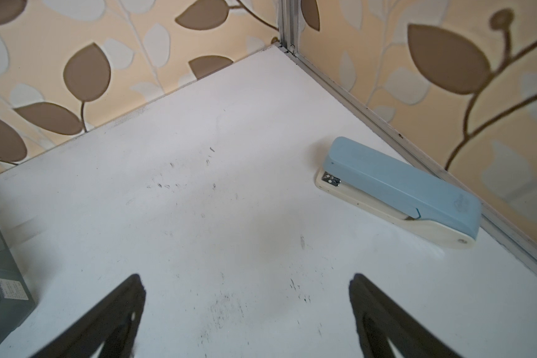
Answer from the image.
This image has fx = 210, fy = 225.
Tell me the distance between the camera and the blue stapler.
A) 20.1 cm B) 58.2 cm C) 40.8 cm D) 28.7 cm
A
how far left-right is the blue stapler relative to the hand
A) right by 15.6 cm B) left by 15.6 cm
A
